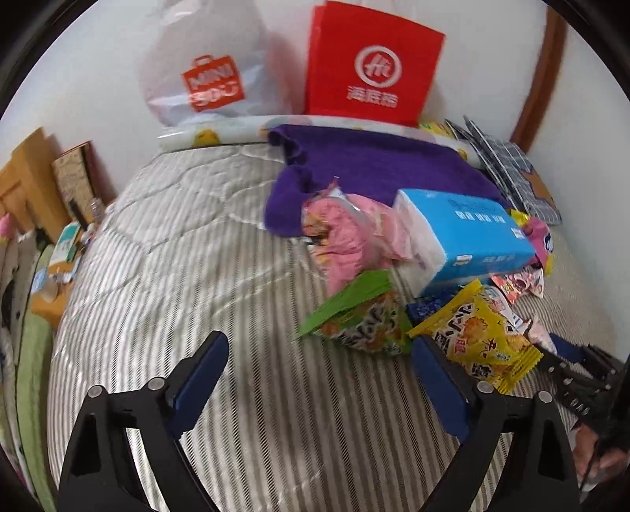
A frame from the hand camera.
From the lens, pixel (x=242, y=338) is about 6.2 inches away.
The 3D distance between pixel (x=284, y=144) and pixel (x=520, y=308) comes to 13.8 inches.
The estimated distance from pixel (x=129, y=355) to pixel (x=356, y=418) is 6.7 inches.
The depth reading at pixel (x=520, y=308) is 8.0 inches.
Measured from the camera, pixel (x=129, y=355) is 5.2 inches away.
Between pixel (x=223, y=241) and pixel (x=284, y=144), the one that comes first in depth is pixel (x=223, y=241).
